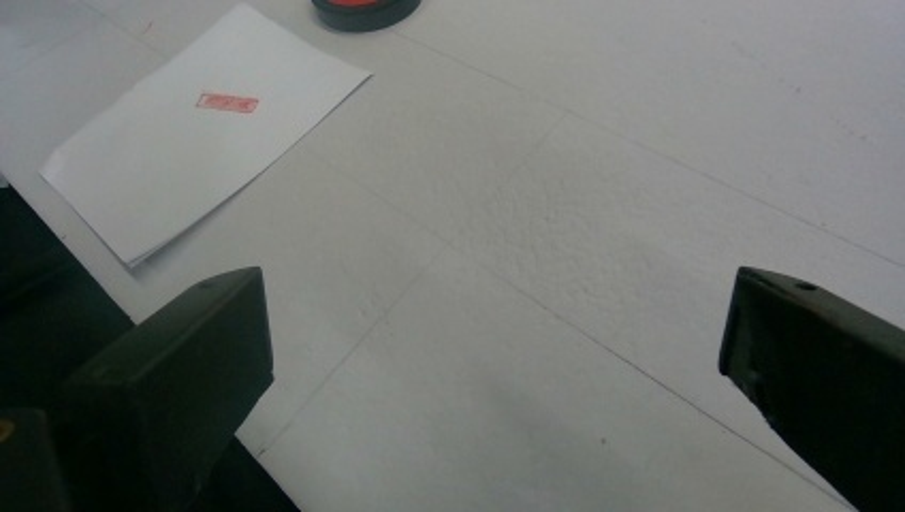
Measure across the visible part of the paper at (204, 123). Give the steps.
True span ~ 14.9 cm
Edge pixels: (84, 219), (306, 43)
Apparent span = sqrt((306 - 84)**2 + (219 - 43)**2) = 283 px
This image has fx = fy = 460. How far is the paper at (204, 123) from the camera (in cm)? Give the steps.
Depth = focal length * true span / apparent span = 460 * 14.9 / 283 = 24.2 cm
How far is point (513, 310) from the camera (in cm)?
18.1
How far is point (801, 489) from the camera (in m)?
0.144
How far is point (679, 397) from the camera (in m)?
0.160
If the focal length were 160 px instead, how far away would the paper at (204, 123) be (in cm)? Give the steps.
Depth = focal length * true span / apparent span = 160 * 14.9 / 283 = 8.4 cm
